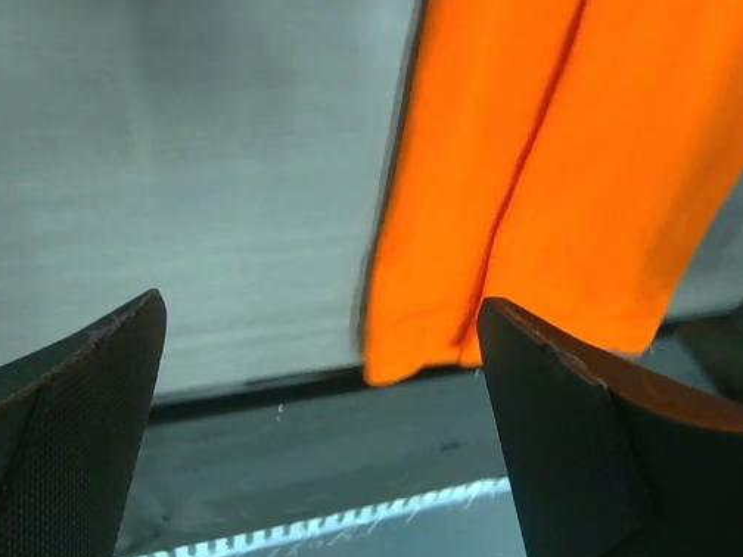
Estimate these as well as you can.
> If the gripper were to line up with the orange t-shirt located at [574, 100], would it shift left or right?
Right
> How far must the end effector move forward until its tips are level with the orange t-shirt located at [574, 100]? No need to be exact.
0.10 m
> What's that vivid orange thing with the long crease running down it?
a folded piece of cloth
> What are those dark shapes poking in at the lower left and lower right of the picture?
They are the two fingers of the gripper.
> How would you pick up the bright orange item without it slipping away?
Pinch a raised fold or edge firmly and lift it slowly.
